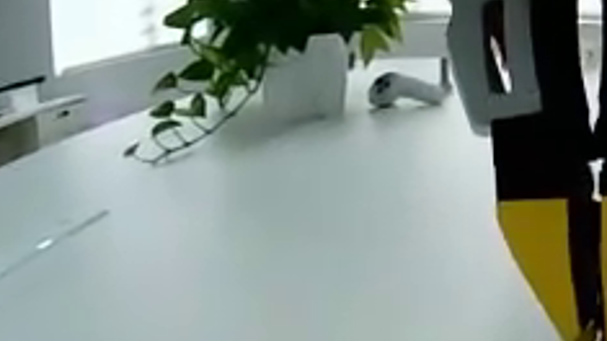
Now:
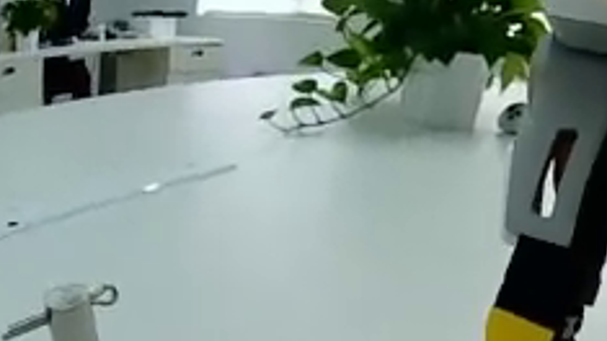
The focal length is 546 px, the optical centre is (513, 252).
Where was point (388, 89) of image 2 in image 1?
[248, 92]
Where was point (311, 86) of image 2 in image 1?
[169, 108]
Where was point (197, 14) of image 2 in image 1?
[55, 75]
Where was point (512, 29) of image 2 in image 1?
[363, 0]
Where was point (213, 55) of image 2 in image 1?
[78, 112]
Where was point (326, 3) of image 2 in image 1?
[170, 21]
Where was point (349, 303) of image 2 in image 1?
[246, 322]
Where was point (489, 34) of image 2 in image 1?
[340, 11]
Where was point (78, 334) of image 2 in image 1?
out of view
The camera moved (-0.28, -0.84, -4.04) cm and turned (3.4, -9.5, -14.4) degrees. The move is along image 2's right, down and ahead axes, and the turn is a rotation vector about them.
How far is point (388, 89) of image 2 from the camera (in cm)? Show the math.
Same point in image 1: (248, 92)
Lens distortion: too large to triangulate
Depth ≈ 76.1 cm
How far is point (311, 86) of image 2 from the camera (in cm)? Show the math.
Same point in image 1: (169, 108)
Lens distortion: too large to triangulate
Depth ≈ 68.7 cm
